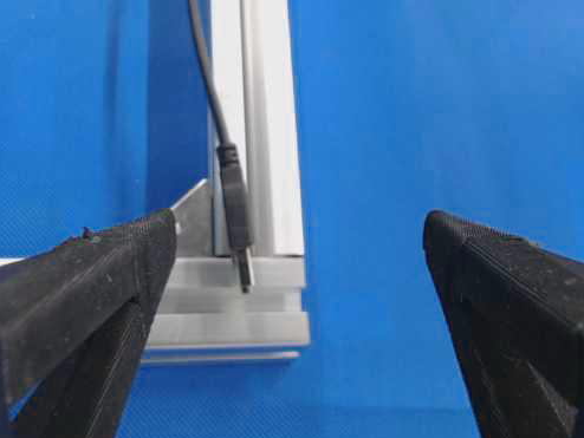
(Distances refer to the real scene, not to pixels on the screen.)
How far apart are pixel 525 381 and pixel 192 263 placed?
0.146 m

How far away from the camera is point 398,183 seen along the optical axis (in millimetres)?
302

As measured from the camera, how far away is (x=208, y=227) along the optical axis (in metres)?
0.256

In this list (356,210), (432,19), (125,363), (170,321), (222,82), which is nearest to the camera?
(125,363)

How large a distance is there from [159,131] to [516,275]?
20.5 centimetres

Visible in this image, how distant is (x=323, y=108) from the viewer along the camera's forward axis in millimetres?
308

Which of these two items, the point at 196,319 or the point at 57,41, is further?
the point at 57,41

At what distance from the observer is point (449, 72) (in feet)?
1.080

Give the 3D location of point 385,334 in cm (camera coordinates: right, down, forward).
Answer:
(3.4, 4.2, 27.7)

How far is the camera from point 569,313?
8.9cm

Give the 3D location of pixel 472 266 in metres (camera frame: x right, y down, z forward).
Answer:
(0.029, 0.008, 0.122)

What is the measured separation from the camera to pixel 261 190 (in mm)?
263

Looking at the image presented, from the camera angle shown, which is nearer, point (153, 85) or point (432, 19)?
point (153, 85)

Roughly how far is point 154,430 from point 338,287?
83mm

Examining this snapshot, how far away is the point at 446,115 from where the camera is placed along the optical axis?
320 mm

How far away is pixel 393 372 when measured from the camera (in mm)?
272

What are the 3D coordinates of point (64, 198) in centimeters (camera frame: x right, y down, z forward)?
(-8.2, -0.7, 27.1)

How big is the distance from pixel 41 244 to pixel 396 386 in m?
0.135

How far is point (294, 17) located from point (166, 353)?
0.159 metres

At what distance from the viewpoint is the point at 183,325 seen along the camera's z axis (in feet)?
0.781

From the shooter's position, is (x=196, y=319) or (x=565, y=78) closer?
(x=196, y=319)

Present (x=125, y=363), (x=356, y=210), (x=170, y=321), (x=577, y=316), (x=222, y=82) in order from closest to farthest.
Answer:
(x=577, y=316)
(x=125, y=363)
(x=170, y=321)
(x=222, y=82)
(x=356, y=210)

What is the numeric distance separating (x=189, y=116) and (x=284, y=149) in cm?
4.9
